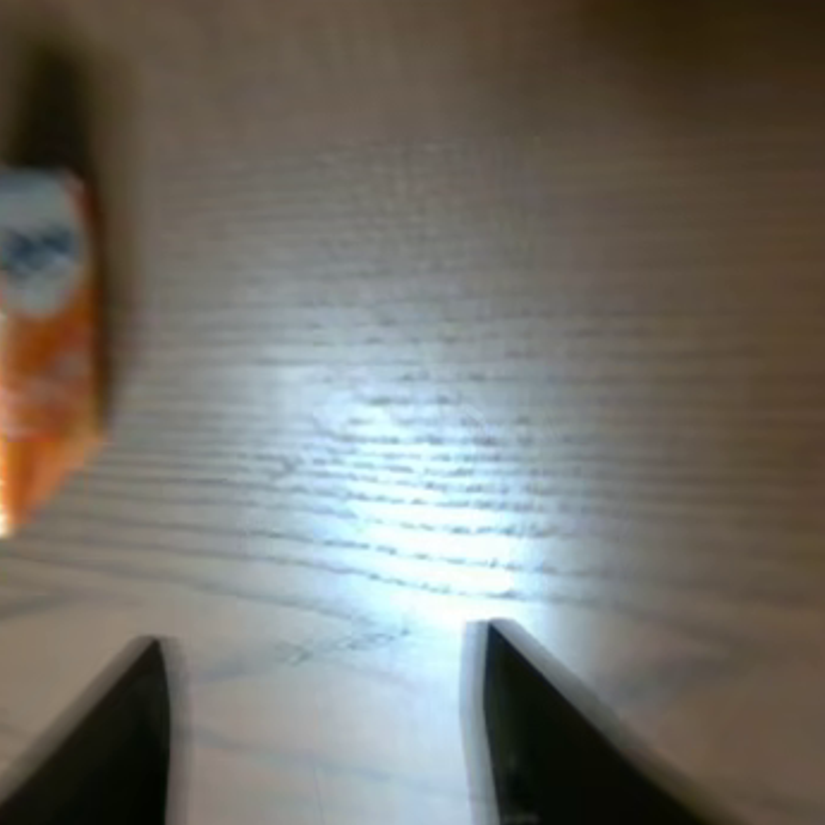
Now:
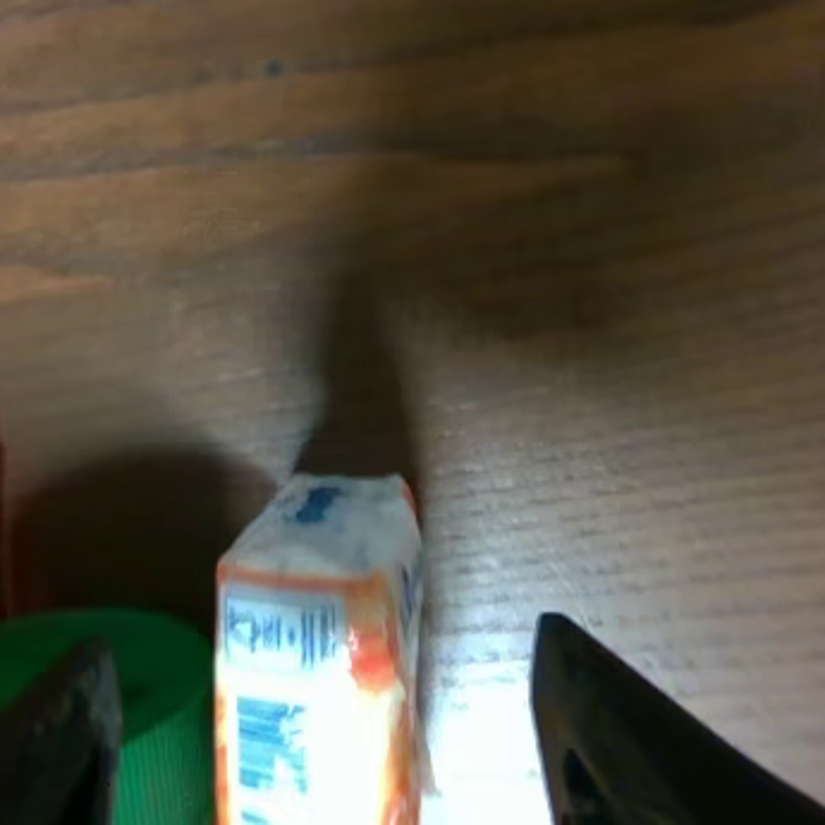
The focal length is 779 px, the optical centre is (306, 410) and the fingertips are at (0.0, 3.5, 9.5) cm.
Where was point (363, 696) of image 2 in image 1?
out of view
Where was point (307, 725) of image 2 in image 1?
out of view
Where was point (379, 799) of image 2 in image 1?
out of view
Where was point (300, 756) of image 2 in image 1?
out of view
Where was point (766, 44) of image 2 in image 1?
out of view
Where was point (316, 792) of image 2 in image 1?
out of view
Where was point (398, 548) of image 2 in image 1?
[13, 217]
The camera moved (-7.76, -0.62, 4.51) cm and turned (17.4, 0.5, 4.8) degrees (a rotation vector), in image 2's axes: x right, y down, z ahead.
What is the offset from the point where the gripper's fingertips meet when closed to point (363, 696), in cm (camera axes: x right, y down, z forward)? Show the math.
Same point in image 1: out of view, so can't triangulate
Estimated depth ≈ 10.7 cm
Right of the camera = (x − centre x) × depth ÷ focal length = (363 − 306) × 10.7 ÷ 779 = 0.8 cm
Down from the camera = (y − centre y) × depth ÷ focal length = (696 − 410) × 10.7 ÷ 779 = 3.9 cm
Offset = (right, down, depth) − fingertips = (0.8, 3.9, 10.7) − (0.0, 3.5, 9.5) = (0.8, 0.4, 1.2) cm
Between the fingers? maybe
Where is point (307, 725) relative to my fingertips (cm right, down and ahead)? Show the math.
Same point in image 1: out of view, so can't triangulate
Estimated depth ≈ 10.8 cm
Right of the camera = (x − centre x) × depth ÷ focal length = (307 − 306) × 10.8 ÷ 779 = 0.0 cm
Down from the camera = (y − centre y) × depth ÷ focal length = (725 − 410) × 10.8 ÷ 779 = 4.4 cm
Offset = (right, down, depth) − fingertips = (0.0, 4.4, 10.8) − (0.0, 3.5, 9.5) = (0.0, 0.9, 1.3) cm
Between the fingers? maybe
